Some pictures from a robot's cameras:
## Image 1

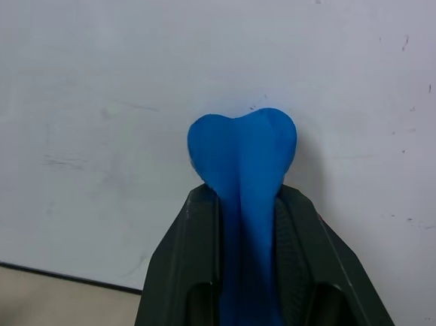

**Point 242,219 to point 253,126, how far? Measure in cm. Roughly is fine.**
3 cm.

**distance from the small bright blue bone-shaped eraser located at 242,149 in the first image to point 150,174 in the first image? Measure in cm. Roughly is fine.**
5 cm.

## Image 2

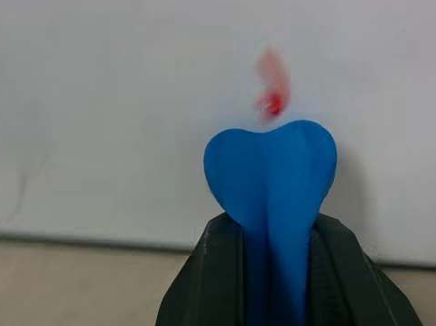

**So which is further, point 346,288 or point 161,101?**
Point 161,101.

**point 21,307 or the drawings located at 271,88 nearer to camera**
The drawings located at 271,88.

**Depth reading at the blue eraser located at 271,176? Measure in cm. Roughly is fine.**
9 cm.

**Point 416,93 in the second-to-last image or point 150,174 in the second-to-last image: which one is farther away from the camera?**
Point 150,174 in the second-to-last image.

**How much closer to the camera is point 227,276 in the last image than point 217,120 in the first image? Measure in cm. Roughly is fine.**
3 cm.

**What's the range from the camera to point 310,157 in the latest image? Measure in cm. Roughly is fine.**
9 cm.

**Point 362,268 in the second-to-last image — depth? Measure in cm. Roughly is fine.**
7 cm.

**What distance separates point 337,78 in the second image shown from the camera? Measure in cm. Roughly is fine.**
10 cm.

